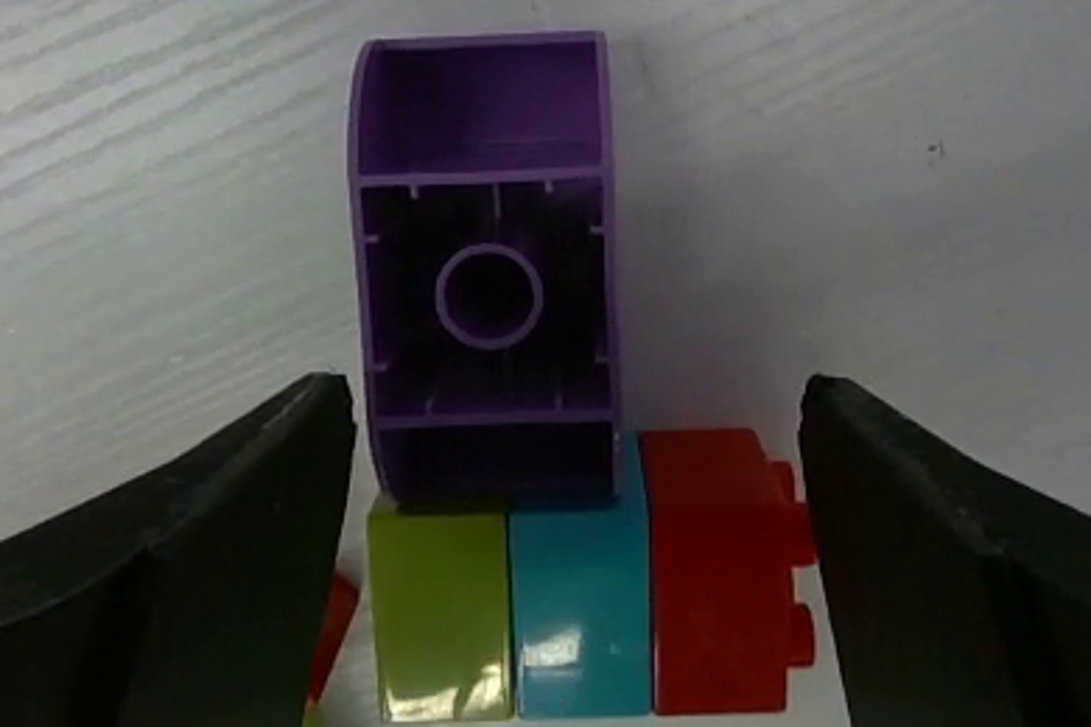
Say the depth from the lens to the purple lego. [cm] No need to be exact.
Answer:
14
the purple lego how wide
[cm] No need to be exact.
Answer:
3
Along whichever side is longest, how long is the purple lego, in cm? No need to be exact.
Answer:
6
